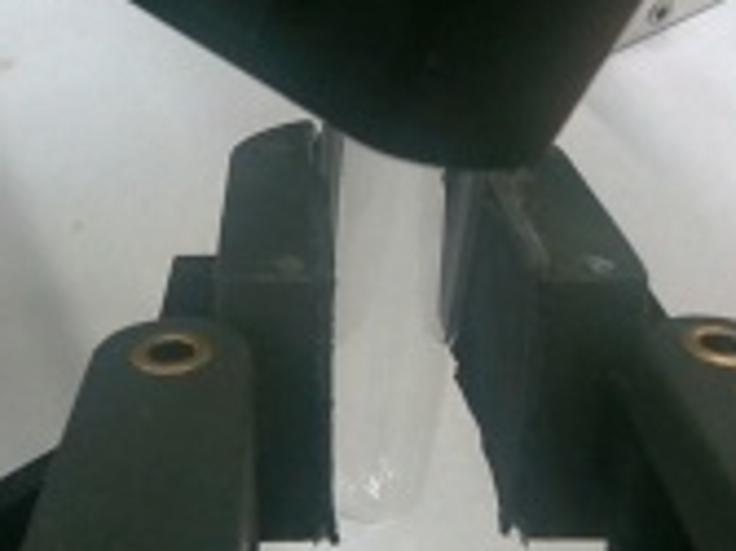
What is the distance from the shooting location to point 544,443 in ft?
0.270

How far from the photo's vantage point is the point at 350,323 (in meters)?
0.094

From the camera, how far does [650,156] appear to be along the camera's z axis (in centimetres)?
23.8

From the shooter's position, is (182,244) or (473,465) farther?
(182,244)

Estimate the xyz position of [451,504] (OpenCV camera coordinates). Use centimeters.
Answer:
(1.6, 4.4, 18.9)

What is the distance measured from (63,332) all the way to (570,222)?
15.8 centimetres

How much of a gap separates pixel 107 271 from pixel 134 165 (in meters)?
0.033

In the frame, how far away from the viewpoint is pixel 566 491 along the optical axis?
0.277 ft

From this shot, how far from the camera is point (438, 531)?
7.31 inches

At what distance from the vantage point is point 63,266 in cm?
22.6

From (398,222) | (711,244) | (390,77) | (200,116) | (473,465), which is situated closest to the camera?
(390,77)

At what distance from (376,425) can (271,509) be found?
24 millimetres

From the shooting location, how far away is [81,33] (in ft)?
0.904

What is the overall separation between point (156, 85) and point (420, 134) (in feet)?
0.690

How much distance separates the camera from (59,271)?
0.226 metres

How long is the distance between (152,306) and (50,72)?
0.090 meters

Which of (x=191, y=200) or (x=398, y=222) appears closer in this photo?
(x=398, y=222)

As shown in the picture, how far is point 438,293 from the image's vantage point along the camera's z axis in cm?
9.2

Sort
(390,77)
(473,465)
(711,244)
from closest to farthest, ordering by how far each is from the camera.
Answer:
(390,77), (473,465), (711,244)

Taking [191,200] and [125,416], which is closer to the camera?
[125,416]

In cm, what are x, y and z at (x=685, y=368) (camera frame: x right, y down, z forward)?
(2.3, 0.7, 7.2)

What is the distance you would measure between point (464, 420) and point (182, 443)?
141 mm

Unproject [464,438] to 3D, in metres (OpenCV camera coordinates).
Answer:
(0.019, 0.033, 0.197)
